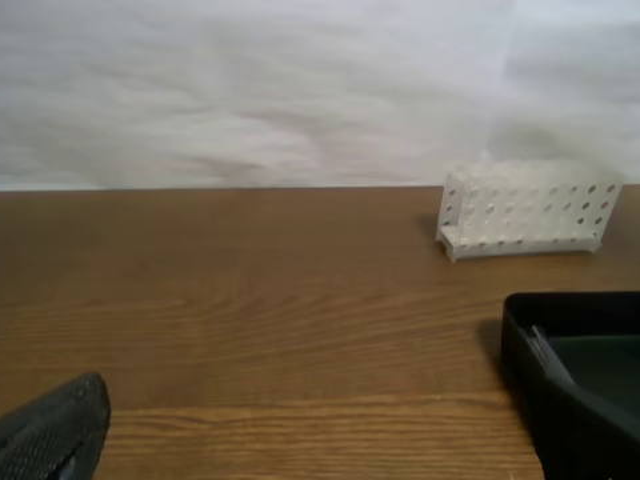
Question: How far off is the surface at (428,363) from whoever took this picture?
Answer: 13.3 inches

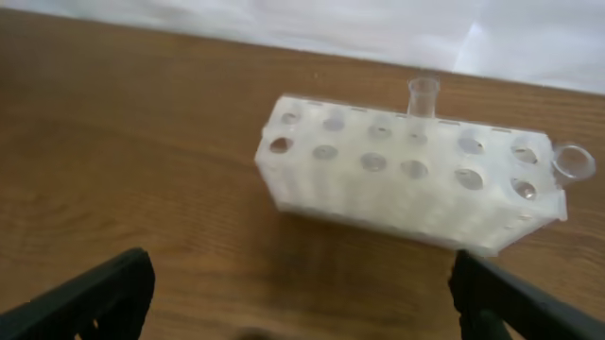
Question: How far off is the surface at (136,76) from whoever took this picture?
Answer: 15.6 inches

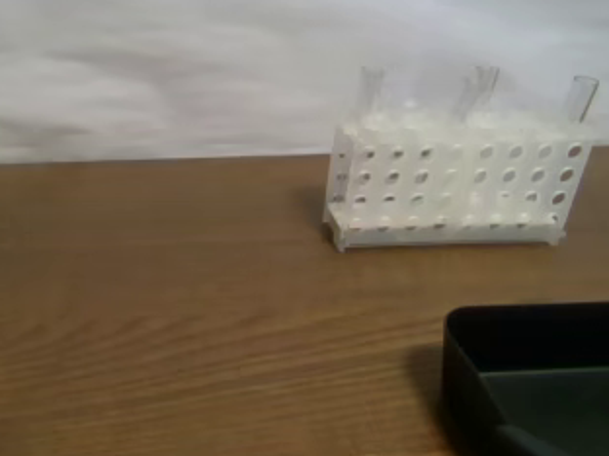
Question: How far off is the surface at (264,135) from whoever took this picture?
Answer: 25.4 inches

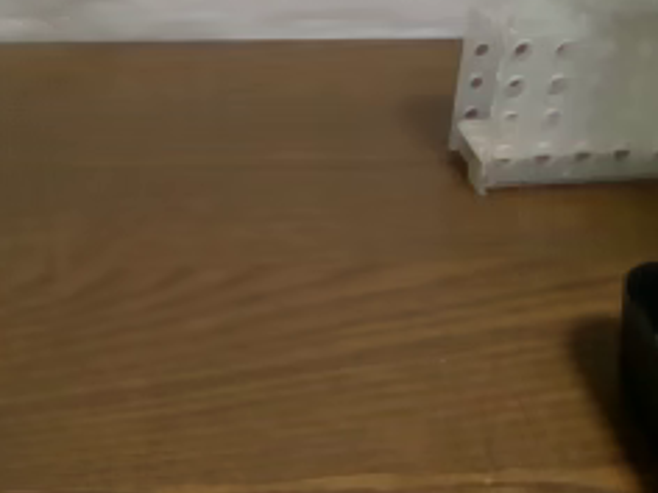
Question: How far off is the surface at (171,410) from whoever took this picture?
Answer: 13.3 inches

